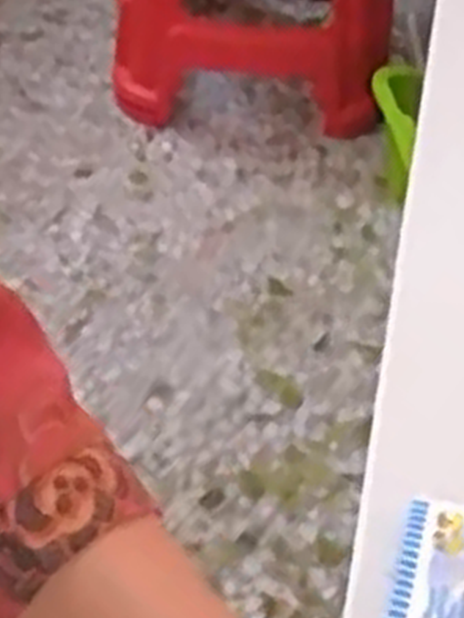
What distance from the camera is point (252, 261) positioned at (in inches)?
55.34

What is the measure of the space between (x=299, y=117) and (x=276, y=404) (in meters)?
0.43

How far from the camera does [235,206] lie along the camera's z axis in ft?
4.81

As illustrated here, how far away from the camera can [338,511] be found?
4.061 feet

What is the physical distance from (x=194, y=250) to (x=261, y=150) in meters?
0.19

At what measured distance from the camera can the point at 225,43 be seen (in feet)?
4.61

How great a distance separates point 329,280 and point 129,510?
1.04 meters

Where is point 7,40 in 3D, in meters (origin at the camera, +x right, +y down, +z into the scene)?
(-0.306, -0.365, 1.595)

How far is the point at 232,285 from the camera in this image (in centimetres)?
137.9

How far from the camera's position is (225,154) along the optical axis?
150.5cm

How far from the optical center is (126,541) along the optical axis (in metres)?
0.35

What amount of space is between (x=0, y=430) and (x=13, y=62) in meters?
1.28

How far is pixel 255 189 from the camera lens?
1478mm

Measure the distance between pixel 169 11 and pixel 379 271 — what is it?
403 millimetres

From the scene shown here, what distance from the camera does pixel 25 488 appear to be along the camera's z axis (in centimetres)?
35.4

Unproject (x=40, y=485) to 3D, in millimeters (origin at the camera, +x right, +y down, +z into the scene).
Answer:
(-56, 51, 355)

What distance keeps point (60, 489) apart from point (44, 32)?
1.35 m

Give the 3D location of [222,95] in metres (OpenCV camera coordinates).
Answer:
(-0.013, -0.284, 1.560)
